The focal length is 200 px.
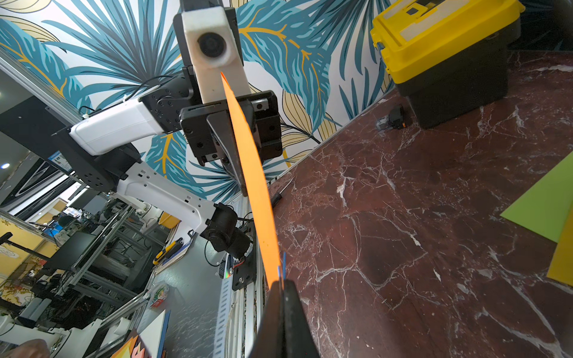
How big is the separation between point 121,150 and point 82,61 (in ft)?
1.291

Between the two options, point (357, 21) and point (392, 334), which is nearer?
point (392, 334)

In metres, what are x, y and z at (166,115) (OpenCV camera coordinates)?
(-0.164, -0.081, 0.287)

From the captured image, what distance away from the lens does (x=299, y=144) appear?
2.530 ft

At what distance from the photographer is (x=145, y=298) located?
2.290ft

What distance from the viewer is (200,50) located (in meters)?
0.154

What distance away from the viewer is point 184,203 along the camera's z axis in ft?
1.469

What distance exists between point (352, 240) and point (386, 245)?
0.062 meters

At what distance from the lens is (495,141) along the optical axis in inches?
13.37

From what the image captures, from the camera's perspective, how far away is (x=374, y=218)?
388 millimetres

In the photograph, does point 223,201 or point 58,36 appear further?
point 223,201

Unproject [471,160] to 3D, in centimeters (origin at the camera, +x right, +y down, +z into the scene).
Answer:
(32.6, -2.5, 34.4)

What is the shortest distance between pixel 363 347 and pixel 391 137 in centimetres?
41.4

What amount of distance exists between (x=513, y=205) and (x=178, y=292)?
80.5 centimetres

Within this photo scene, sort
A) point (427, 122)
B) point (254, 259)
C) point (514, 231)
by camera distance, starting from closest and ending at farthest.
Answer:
point (514, 231), point (427, 122), point (254, 259)

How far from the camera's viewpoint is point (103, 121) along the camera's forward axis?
320mm

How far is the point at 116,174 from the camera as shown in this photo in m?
0.388
